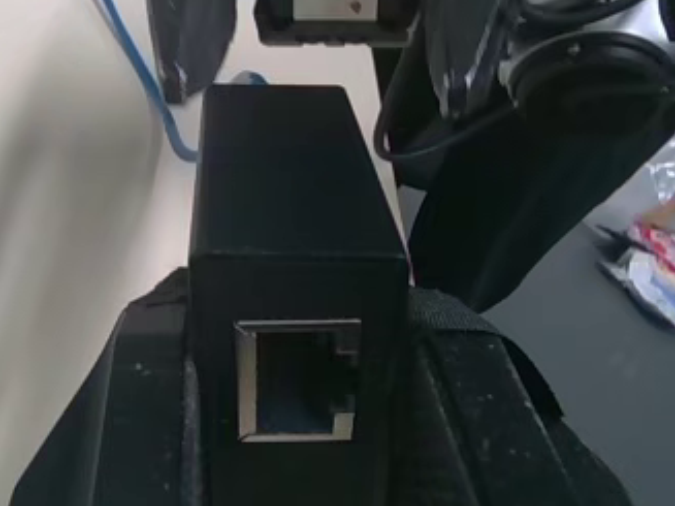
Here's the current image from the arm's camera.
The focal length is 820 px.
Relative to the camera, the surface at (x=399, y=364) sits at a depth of 80mm.
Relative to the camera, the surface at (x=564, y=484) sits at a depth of 65mm.
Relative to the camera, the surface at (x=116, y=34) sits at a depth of 399mm.
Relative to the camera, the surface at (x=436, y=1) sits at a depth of 144mm.
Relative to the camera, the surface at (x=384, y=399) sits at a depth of 80mm.
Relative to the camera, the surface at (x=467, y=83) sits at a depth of 120mm.
